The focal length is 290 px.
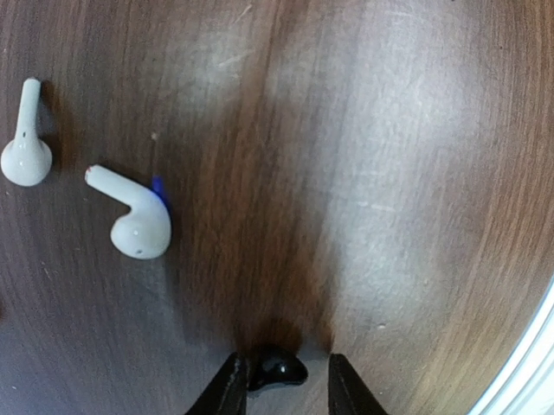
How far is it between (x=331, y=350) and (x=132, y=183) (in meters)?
0.09

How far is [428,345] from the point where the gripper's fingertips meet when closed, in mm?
57

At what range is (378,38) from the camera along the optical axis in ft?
0.21

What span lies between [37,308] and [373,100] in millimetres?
145

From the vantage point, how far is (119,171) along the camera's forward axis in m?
0.07

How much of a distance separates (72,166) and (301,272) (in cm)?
7.7

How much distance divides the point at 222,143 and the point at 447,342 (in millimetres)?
113

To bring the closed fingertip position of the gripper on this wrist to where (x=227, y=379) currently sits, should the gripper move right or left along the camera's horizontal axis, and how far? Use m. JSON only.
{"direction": "left", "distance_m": 0.017}

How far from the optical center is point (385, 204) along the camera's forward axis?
0.261 ft

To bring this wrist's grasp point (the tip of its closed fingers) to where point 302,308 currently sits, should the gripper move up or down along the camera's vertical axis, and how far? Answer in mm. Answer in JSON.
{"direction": "up", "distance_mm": 24}

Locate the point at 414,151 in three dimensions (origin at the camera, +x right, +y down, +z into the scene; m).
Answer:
(0.036, -0.018, 0.075)

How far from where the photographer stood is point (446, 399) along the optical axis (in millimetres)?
117

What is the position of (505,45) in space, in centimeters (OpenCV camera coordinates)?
(7.1, -5.5, 6.4)

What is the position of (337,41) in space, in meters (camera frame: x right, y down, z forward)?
(0.014, -0.045, 0.065)

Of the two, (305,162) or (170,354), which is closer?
(305,162)

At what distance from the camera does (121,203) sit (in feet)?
0.25

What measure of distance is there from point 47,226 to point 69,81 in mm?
49

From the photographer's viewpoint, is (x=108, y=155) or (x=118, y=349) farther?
(x=118, y=349)

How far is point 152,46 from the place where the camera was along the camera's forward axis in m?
0.06

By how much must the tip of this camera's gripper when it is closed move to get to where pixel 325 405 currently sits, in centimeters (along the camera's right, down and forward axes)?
(1.7, 3.0, 1.6)

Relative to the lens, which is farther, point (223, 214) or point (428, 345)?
point (428, 345)

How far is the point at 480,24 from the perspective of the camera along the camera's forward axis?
0.06 m

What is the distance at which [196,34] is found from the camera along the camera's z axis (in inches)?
2.46

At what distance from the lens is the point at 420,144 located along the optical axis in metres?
0.07
